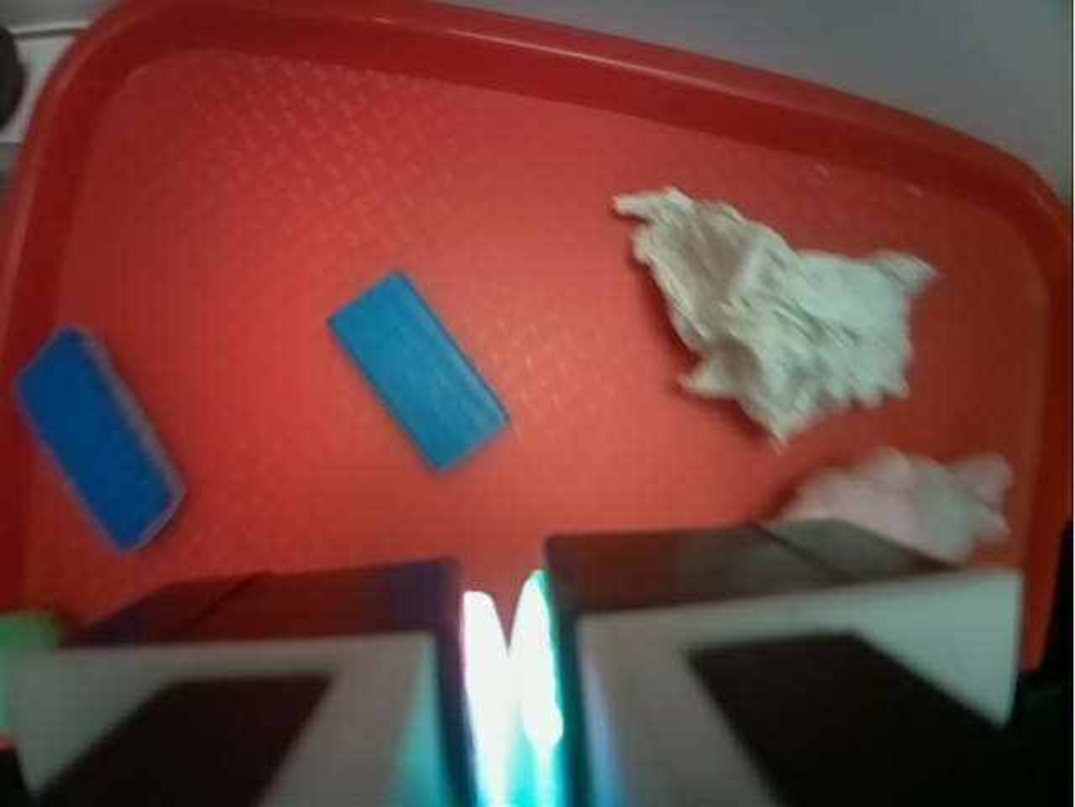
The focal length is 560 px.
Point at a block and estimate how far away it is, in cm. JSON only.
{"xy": [417, 372], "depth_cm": 17.6}
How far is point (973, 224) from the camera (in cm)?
20.1
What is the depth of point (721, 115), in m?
0.187
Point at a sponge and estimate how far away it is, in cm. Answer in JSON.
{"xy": [99, 437], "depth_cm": 16.6}
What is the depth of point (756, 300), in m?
0.154
